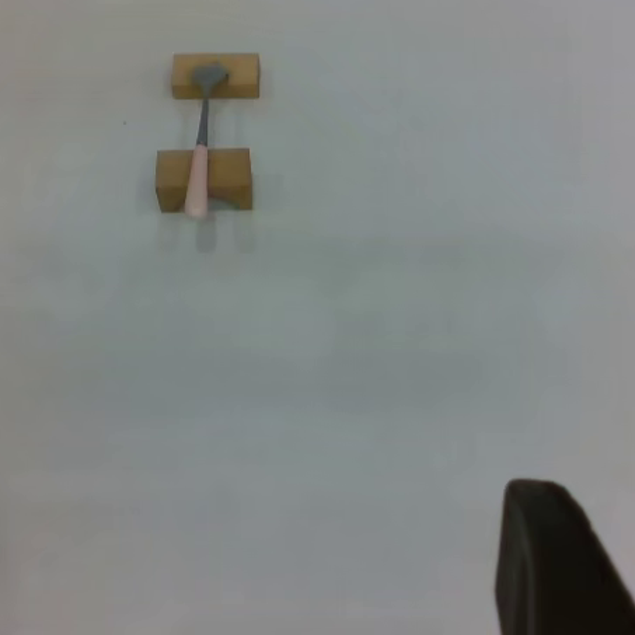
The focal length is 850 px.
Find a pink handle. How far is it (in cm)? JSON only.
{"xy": [195, 196], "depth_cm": 54.0}
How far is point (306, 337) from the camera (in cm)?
52.5
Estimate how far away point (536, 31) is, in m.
0.65
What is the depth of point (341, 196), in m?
0.58
